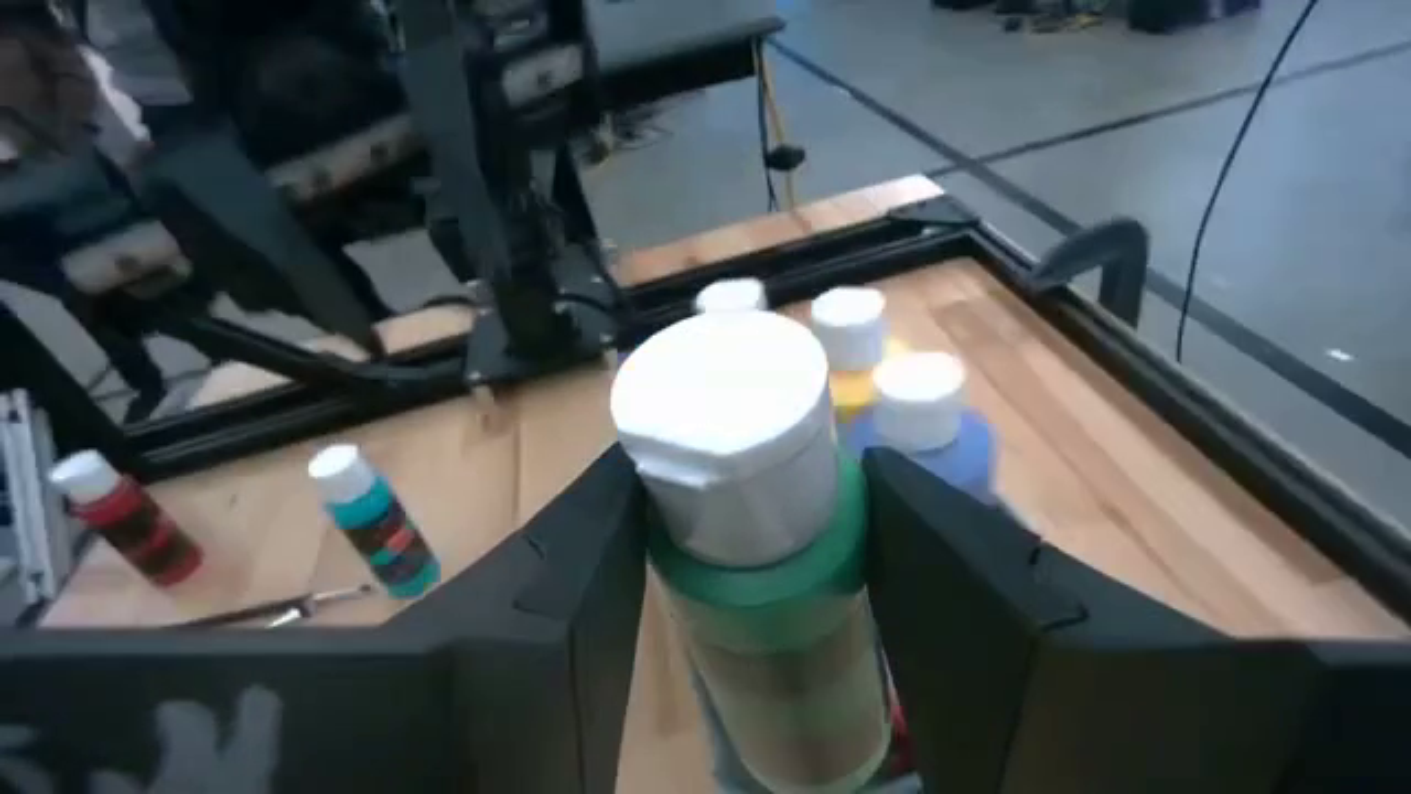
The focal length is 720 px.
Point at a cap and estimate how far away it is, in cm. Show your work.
Location: (849, 307)
Edges: (849, 287), (849, 369)
Size in pixels = 369 - 287 = 82 px
Actual size ≈ 3.1 cm
Depth = focal length · actual size / size in pixels = 720 · 3.1 / 82 = 27.2 cm
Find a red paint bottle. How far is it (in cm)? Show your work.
Location: (115, 506)
Edges: (64, 462), (188, 572)
Size in pixels = √((188 - 64)² + (572 - 462)²) = 166 px
Actual size ≈ 10.0 cm
Depth = focal length · actual size / size in pixels = 720 · 10.0 / 166 = 43.4 cm
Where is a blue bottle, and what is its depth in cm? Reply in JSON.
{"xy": [360, 503], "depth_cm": 38.1}
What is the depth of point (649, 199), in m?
3.108
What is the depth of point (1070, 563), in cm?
6.8
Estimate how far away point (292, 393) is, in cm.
60.7
